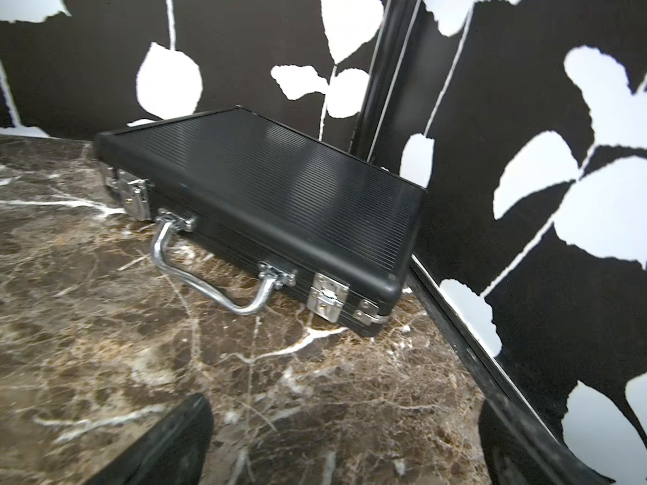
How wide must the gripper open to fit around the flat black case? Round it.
29 cm
